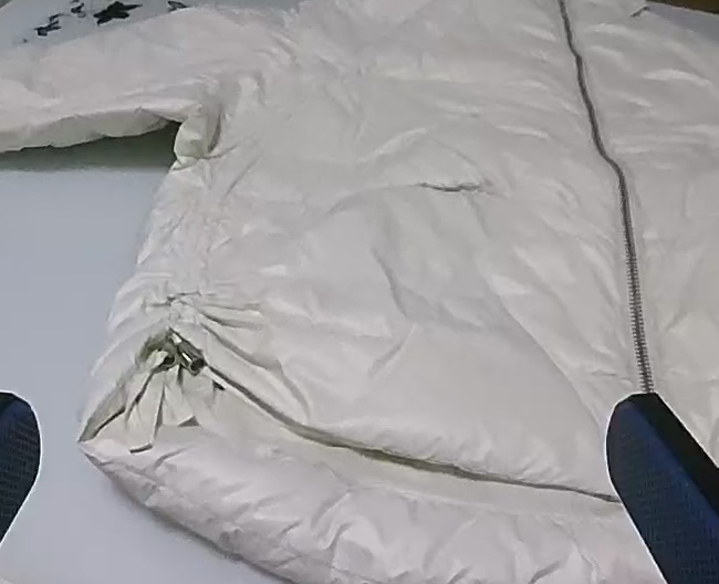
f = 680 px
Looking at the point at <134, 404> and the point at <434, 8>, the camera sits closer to the point at <134, 404>.
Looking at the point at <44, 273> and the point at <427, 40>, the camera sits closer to the point at <44, 273>.
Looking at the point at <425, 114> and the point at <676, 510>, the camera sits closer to the point at <676, 510>.
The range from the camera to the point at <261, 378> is thirty-three centimetres.
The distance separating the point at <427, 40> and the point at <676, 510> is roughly fifty-seven centimetres.
